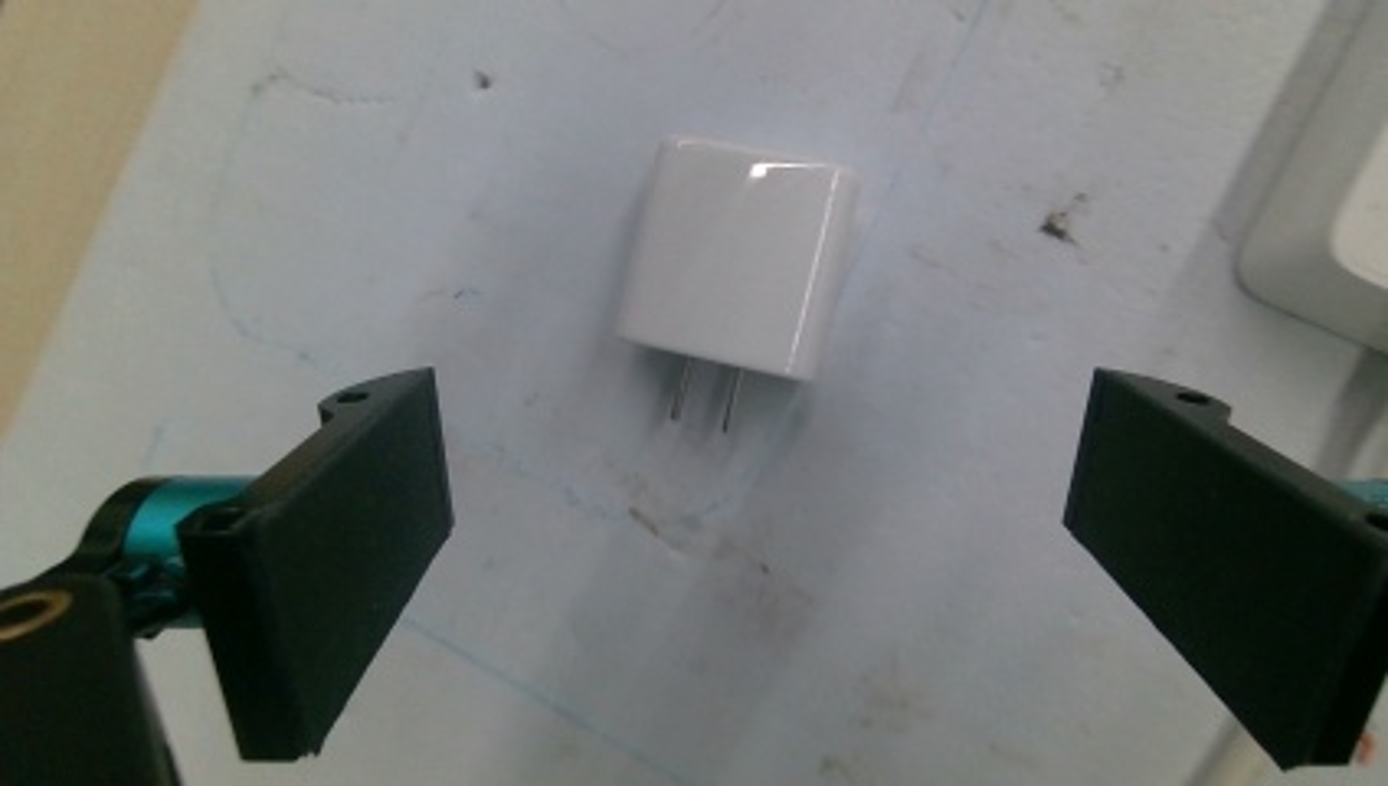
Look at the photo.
For the white charger block at (738, 253), the width is 4.8 cm.
Along the camera's viewing axis, the white charger block at (738, 253) is 16.3 cm out.
